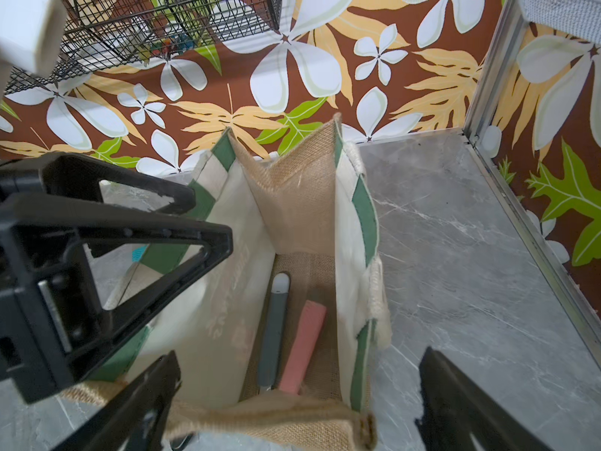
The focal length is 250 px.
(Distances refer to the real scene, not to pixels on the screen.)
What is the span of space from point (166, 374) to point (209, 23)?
49.5 cm

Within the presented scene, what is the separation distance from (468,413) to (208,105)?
2.018ft

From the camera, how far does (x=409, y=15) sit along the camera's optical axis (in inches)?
17.20

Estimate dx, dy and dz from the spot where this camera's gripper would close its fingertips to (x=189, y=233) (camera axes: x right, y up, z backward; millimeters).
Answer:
(-50, 47, -23)

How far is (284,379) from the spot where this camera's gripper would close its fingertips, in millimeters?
258

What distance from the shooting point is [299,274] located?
409mm

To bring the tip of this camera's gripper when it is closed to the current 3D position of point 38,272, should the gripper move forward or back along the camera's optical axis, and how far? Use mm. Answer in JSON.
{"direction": "back", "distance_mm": 20}

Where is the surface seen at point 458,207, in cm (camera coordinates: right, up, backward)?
(27.2, 2.9, -44.7)

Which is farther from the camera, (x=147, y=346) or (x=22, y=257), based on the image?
(x=147, y=346)

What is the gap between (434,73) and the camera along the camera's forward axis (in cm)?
50.7

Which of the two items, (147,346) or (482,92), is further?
(482,92)

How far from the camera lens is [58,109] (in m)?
0.550

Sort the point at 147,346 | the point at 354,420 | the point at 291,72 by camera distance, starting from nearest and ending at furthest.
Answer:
the point at 354,420 < the point at 147,346 < the point at 291,72

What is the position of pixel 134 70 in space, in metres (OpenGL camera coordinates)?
(-0.334, 0.289, -0.494)

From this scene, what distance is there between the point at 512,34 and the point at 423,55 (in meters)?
0.133

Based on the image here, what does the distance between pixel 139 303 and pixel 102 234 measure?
37 mm

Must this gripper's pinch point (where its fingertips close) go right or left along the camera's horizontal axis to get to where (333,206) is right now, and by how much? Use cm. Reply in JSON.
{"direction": "right", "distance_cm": 4.3}

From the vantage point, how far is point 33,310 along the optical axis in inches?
3.06

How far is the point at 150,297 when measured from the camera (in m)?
0.114

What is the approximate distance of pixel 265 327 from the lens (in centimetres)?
36.8

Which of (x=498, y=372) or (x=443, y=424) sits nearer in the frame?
(x=443, y=424)

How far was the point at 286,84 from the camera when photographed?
0.519 metres

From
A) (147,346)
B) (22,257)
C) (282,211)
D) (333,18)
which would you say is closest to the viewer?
(22,257)

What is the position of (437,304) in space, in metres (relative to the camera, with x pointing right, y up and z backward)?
(0.191, -0.103, -0.362)

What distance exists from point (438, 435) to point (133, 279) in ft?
0.670

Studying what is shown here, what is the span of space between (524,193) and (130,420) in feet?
2.025

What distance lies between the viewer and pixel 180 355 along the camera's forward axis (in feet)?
0.703
